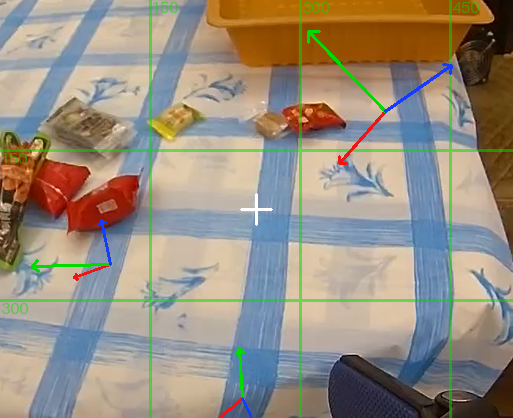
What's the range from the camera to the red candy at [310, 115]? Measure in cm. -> 50.3 cm
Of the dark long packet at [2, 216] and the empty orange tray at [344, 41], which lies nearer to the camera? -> the dark long packet
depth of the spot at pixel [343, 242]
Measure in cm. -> 42.9 cm
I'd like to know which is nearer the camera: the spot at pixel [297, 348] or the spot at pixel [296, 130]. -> the spot at pixel [297, 348]
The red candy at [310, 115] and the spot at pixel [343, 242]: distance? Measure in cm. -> 12.8 cm
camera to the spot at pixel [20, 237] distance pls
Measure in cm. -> 44.3 cm
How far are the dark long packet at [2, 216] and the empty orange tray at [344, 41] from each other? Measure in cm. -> 35.3 cm
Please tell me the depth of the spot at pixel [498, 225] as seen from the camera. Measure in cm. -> 45.2 cm
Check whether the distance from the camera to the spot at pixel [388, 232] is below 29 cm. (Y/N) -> N
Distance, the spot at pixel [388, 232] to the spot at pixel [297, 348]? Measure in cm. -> 11.9 cm
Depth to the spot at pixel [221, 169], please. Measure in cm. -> 48.8 cm
